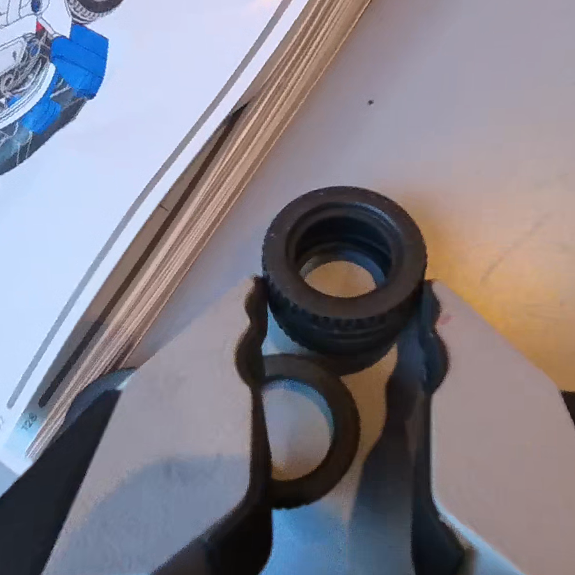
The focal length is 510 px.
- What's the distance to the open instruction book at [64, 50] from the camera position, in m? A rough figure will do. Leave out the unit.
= 0.16
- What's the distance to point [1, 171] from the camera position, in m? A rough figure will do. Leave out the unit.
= 0.17
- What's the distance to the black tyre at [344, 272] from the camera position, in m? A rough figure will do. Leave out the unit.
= 0.16
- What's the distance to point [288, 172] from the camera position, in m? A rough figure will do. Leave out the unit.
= 0.17
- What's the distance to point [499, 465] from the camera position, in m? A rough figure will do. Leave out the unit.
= 0.07
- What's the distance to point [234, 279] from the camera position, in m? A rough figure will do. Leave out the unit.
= 0.17
